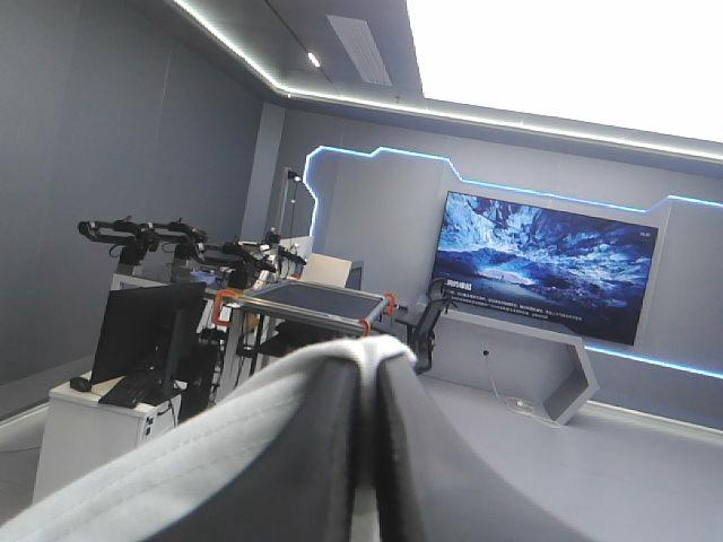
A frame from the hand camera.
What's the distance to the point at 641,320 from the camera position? Roughly 5.16 m
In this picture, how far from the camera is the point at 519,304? Roughly 5.38 m
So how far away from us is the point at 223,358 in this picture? Roughly 2.72 m
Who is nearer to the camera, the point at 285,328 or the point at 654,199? The point at 285,328
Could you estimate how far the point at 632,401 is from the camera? Roughly 5.17 m
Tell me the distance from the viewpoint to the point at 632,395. Roughly 5.17 m
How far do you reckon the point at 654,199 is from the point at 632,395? Roughly 1.83 m
